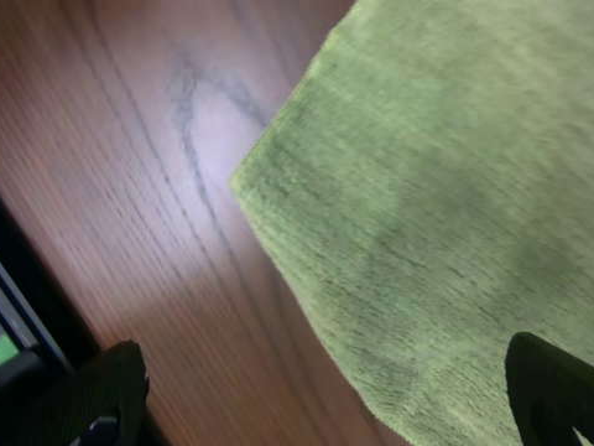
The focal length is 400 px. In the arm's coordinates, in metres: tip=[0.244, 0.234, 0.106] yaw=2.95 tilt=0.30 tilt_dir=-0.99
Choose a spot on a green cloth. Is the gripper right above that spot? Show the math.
Green cloth: at (474, 200)
Spot straight below the gripper: (365, 241)
Offset right in the image ≈ 0.051 m
Offset up in the image ≈ 0.024 m
Image right, in the arm's axes = (cos(yaw), sin(yaw)) = (cos(2.95), sin(2.95)) = (-0.982, 0.190)
Image up, in the arm's axes = (-sin(yaw), cos(yaw)) = (-0.190, -0.982)
Move = offset right × image right + offset up × image up = 0.051 × (-0.982, 0.190) + 0.024 × (-0.190, -0.982) = (-0.055, -0.014) m
New position = tip + move = (0.244, 0.234) + (-0.055, -0.014) = (0.189, 0.220) m
Distance to move = √((-0.055)² + (-0.014)²) = 0.057 m
Lined up (within 0.02 m)? 0.057 ≥ 0.02, so no
